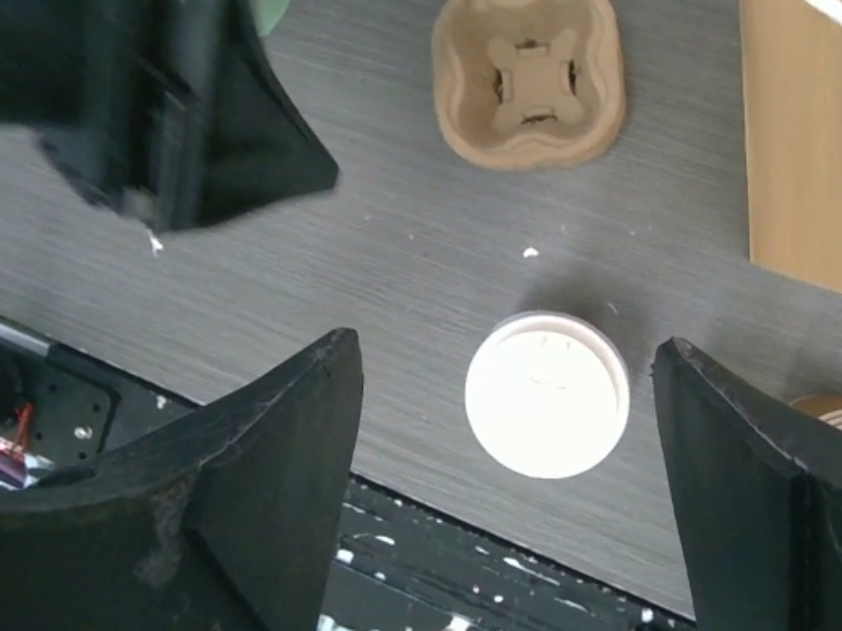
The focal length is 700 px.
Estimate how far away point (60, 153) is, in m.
0.228
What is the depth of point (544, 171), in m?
0.464
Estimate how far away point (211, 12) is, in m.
0.203
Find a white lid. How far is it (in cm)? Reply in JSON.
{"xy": [545, 375], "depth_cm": 36.9}
